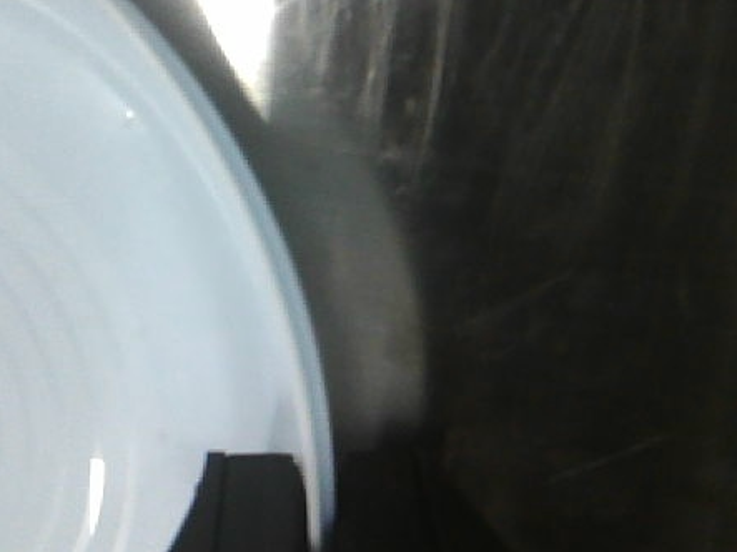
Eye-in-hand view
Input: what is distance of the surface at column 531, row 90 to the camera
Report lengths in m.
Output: 0.119 metres
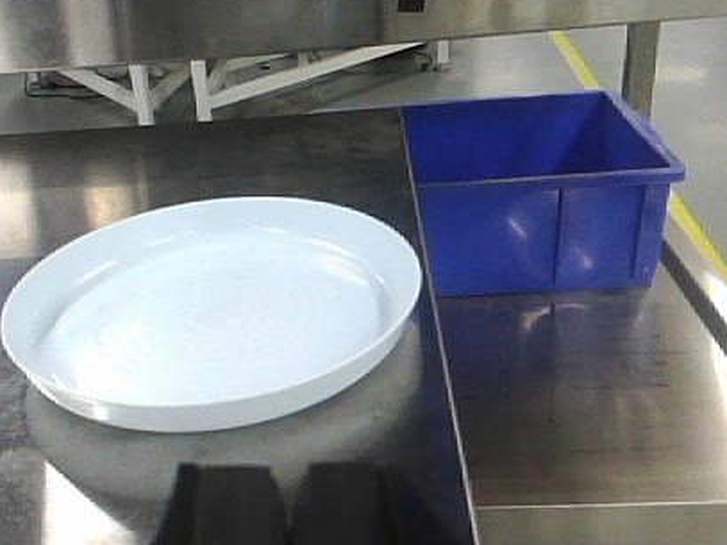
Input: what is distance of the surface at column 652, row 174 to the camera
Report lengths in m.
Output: 1.111 metres
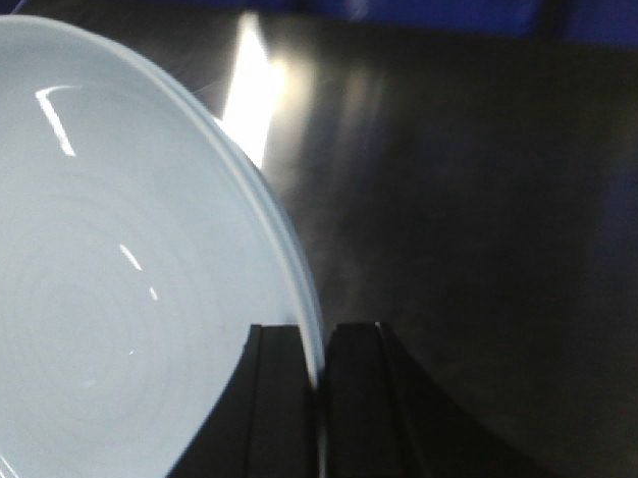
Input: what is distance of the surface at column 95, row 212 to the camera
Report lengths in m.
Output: 0.164 metres
